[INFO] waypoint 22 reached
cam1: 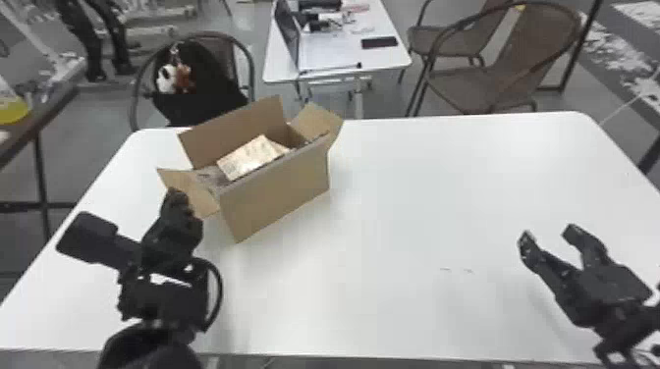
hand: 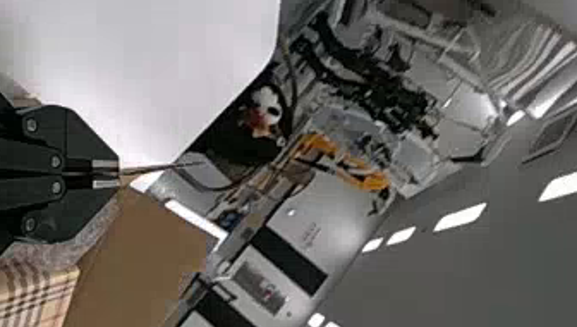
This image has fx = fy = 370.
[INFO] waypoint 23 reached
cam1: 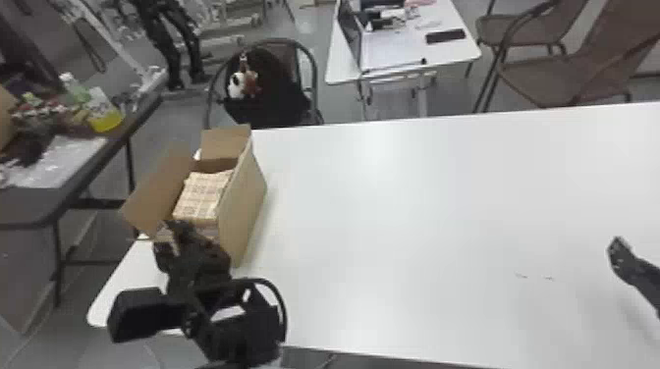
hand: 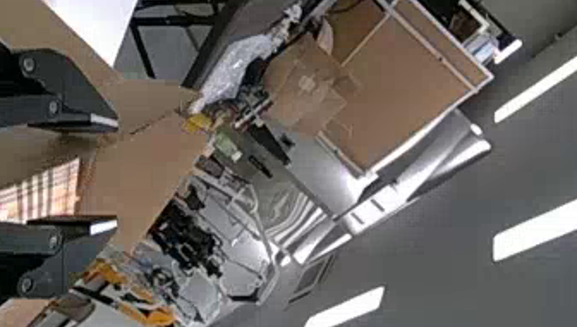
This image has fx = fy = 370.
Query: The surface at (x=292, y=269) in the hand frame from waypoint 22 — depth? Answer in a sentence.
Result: Relative to the camera, the surface at (x=292, y=269) in the hand frame from waypoint 22 sits at a depth of 9.58 m.
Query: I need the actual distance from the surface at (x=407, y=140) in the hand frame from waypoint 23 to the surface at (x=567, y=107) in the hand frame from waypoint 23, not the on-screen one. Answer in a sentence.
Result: The direct distance between the surface at (x=407, y=140) in the hand frame from waypoint 23 and the surface at (x=567, y=107) in the hand frame from waypoint 23 works out to 1.62 m.
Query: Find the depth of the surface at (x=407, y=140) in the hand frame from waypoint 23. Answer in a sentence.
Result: From where the picture was taken, the surface at (x=407, y=140) in the hand frame from waypoint 23 is about 3.21 m away.
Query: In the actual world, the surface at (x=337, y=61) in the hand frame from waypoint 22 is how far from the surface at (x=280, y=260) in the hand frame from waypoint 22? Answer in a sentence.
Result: The vector from the surface at (x=337, y=61) in the hand frame from waypoint 22 to the surface at (x=280, y=260) in the hand frame from waypoint 22 has a length of 7.44 m.
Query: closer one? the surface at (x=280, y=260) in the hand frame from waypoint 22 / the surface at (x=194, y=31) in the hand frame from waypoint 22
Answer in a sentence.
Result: The nearer to the camera, of the surface at (x=280, y=260) in the hand frame from waypoint 22 and the surface at (x=194, y=31) in the hand frame from waypoint 22, is the surface at (x=194, y=31) in the hand frame from waypoint 22.
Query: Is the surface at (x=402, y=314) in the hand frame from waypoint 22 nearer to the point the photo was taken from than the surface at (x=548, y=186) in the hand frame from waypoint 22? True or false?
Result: false
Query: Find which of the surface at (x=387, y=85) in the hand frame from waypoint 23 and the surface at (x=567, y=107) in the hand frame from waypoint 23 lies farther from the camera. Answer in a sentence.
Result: Of the surface at (x=387, y=85) in the hand frame from waypoint 23 and the surface at (x=567, y=107) in the hand frame from waypoint 23, the one with the larger depth is the surface at (x=567, y=107) in the hand frame from waypoint 23.
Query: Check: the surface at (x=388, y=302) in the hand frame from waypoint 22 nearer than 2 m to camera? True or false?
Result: false
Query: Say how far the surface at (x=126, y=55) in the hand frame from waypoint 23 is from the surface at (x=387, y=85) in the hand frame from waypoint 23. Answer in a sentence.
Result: distance from the surface at (x=126, y=55) in the hand frame from waypoint 23 to the surface at (x=387, y=85) in the hand frame from waypoint 23 is roughly 1.95 m
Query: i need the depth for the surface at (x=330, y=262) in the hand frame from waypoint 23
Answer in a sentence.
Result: The scene depth at the surface at (x=330, y=262) in the hand frame from waypoint 23 is 5.25 m.
